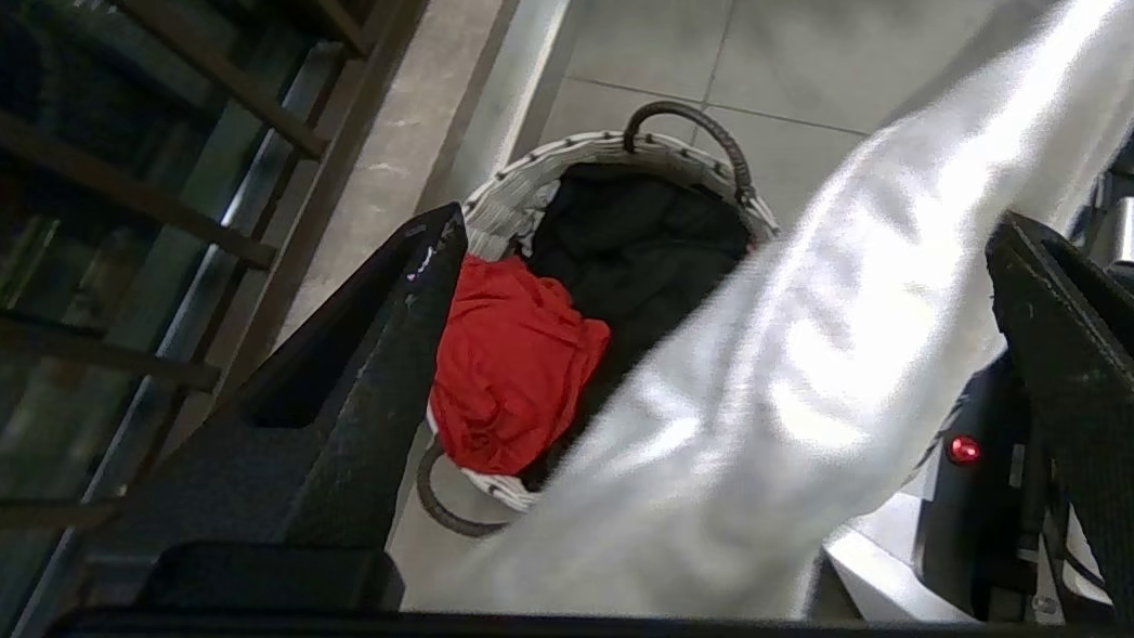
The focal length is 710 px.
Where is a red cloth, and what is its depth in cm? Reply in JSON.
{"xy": [513, 367], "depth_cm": 64.6}
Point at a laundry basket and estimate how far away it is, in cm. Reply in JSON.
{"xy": [578, 156], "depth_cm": 73.4}
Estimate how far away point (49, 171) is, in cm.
54.2
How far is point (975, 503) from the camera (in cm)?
65.1
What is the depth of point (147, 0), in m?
0.570
